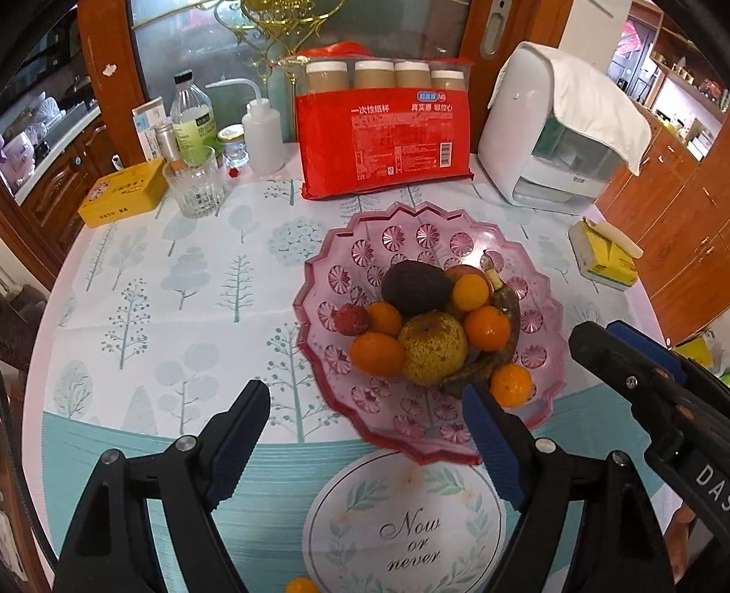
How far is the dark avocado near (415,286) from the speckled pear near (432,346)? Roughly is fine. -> Approx. 59 mm
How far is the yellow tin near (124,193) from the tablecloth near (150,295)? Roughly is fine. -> Approx. 218 mm
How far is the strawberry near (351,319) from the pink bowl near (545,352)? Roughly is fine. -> Approx. 204 mm
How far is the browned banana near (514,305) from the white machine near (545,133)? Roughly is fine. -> Approx. 279 mm
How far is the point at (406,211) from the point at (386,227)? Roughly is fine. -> Approx. 29 mm
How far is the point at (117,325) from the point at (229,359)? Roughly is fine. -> Approx. 183 mm
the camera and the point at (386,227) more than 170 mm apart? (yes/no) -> Yes
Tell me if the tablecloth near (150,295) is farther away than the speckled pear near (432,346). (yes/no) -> Yes
